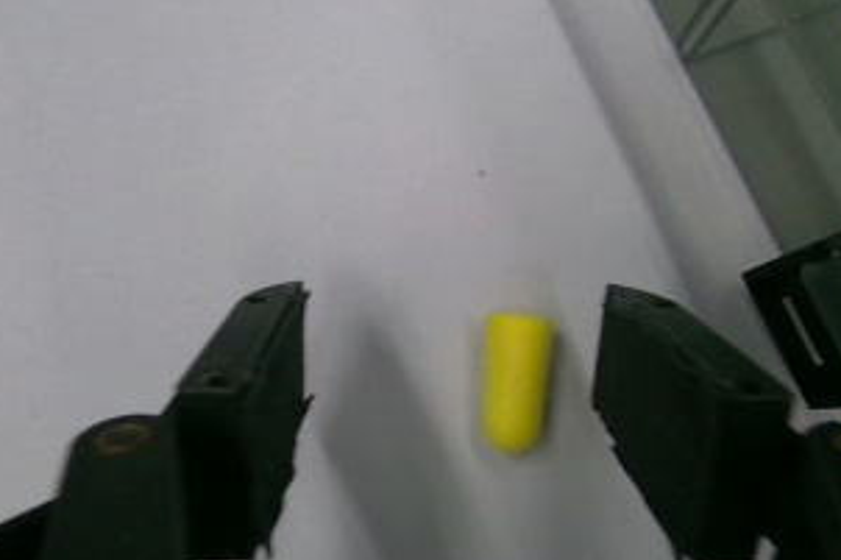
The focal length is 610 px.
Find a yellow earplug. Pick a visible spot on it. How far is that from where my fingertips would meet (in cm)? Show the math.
Where the fingertips would meet: at (439, 316), depth ≈ 11.2 cm
Yellow earplug: at (516, 338), depth ≈ 10.6 cm
Ahead = object depth - fingertip depth = 10.6 - 11.2 = -0.6 cm
Right of the fingertips ≈ 1.3 cm
Down from the fingertips ≈ 0.4 cm
Distance = √(ahead² + right² + down²) = √((-0.6)² + 1.3² + 0.4²) = 1.5 cm
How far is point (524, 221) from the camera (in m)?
0.12
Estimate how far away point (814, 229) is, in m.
0.12
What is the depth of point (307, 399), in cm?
11.7
